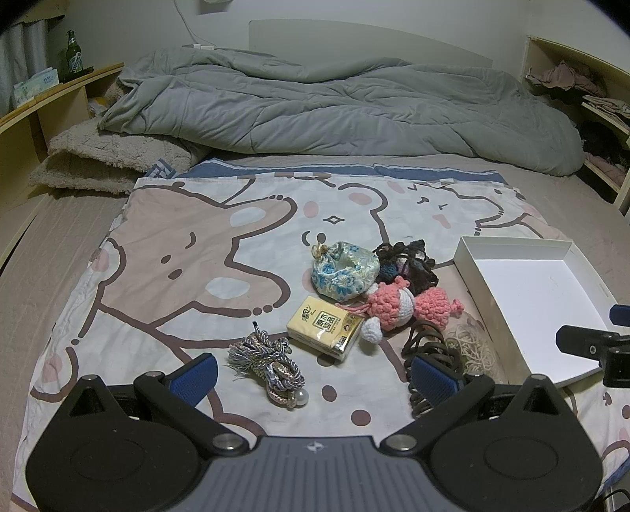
Input: Estimate the camera's range to the spot at pixel (203,242). In cm, please.
Output: 46.9 cm
Input: From the camera, how far is the spot at pixel (349,95) in cm?
Output: 84.3 cm
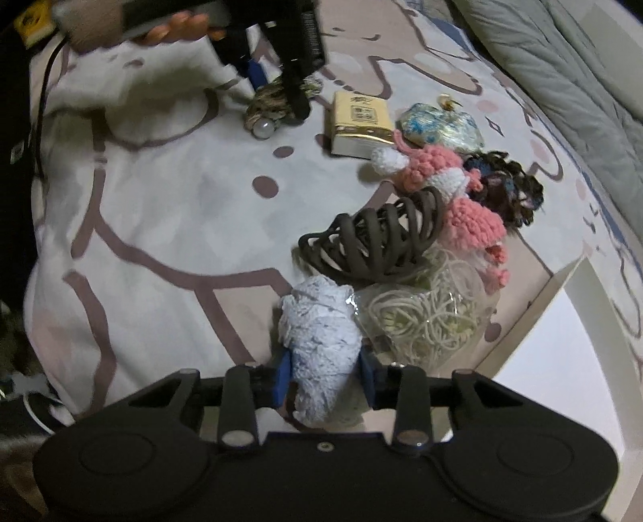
Input: Estimate the camera's range to the spot at pixel (539,124). In cm, please.
Output: 37.5 cm
Input: From the camera, how far is the spot at pixel (419,83) in cm?
Output: 33.7 cm
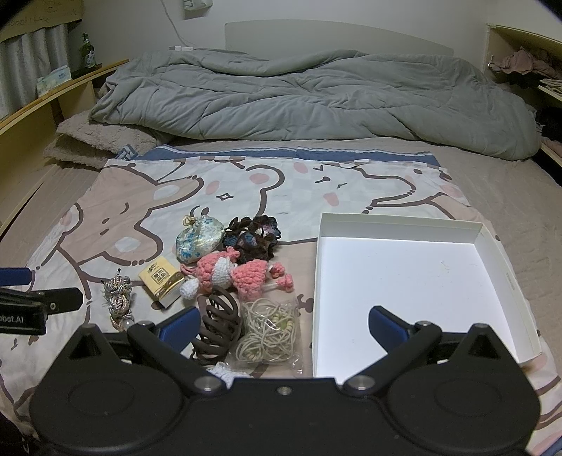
Input: Estimate the camera's range to the spot at pixel (442,92). In cm, please.
Output: 80.7 cm
Input: From the camera, how far is the spot at pixel (374,229) in cm?
Output: 42.6 cm
